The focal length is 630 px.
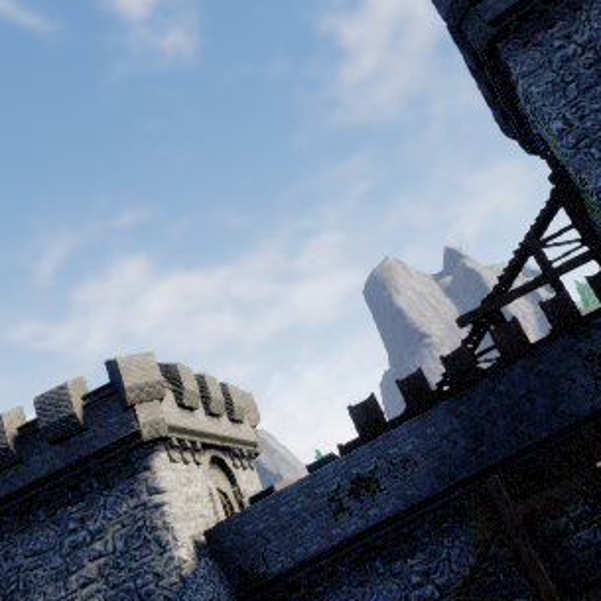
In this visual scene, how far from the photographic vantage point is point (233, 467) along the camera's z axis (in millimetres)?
30075

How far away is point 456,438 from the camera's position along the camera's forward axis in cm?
2087

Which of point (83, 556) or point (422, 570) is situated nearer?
point (422, 570)

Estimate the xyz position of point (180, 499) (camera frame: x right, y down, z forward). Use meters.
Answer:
(-3.97, 7.04, 23.97)

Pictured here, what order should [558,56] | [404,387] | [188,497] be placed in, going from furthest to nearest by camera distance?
1. [188,497]
2. [404,387]
3. [558,56]

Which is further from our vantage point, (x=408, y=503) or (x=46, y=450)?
(x=46, y=450)

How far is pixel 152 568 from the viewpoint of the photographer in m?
22.9

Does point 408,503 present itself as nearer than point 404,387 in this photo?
Yes

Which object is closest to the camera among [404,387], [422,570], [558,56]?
[558,56]

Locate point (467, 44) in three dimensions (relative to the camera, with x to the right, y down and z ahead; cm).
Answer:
(656, -997, 2340)

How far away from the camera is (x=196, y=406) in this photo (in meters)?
27.2

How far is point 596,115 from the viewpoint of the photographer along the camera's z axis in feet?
61.4

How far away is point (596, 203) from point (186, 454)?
17.8 meters

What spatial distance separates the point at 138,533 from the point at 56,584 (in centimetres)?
316

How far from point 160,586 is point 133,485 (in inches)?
138

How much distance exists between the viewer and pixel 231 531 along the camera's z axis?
939 inches

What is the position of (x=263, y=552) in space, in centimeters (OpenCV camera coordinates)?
(-107, 883, 2315)

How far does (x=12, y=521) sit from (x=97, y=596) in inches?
167

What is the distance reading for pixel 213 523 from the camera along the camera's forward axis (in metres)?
25.5

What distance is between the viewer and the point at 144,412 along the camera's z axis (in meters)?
24.1

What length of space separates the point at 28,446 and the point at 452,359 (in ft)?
50.6

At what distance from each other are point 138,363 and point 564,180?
1692 cm

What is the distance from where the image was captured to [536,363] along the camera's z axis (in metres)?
20.1
